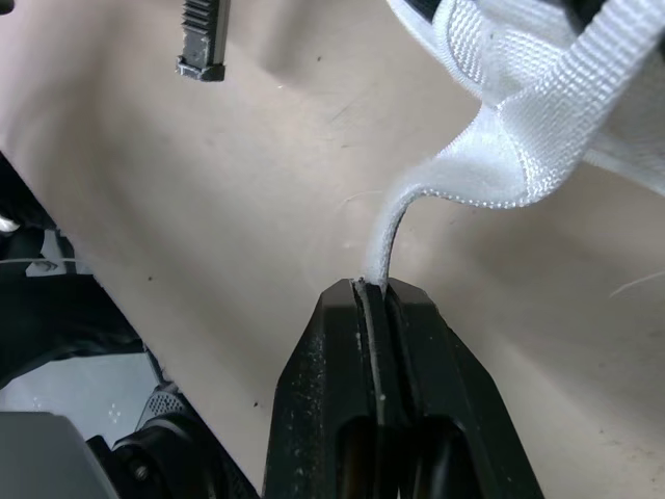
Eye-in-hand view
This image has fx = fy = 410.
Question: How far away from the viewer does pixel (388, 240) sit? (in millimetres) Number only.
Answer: 97

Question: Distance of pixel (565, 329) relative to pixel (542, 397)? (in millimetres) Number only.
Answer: 18

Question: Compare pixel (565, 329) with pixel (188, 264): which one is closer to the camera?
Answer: pixel (565, 329)

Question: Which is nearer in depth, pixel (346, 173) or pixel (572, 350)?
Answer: pixel (572, 350)

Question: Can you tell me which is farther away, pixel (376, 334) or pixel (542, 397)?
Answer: pixel (542, 397)

